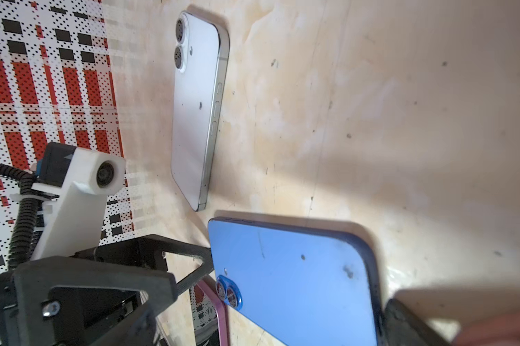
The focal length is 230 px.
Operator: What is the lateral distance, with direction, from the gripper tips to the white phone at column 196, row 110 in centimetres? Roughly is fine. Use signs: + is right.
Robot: -5
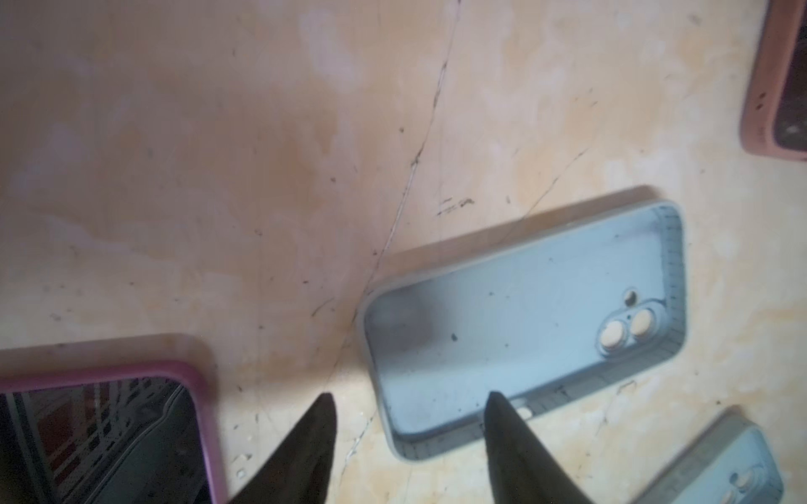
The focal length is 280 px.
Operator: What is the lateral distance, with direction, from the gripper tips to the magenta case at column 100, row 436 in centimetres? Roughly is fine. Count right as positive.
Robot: -10
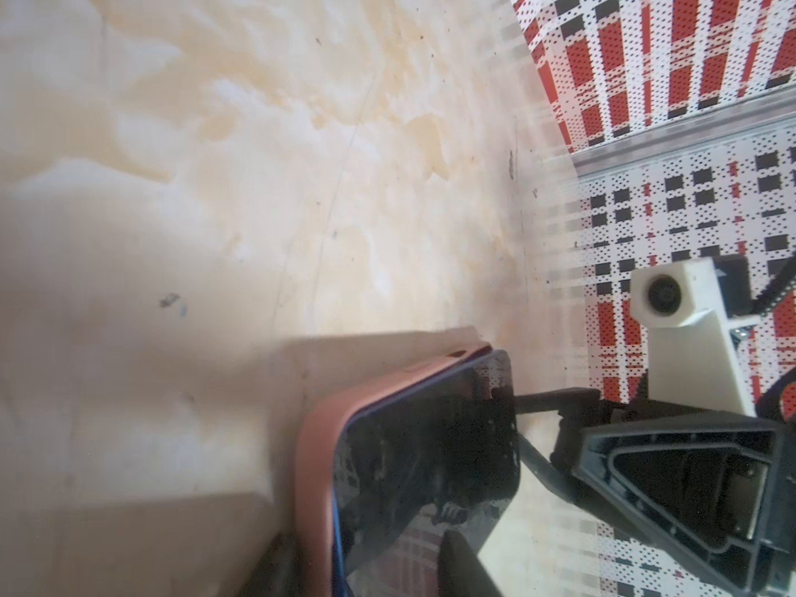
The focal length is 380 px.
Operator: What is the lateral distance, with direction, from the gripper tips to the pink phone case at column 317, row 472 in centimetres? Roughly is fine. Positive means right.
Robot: -1
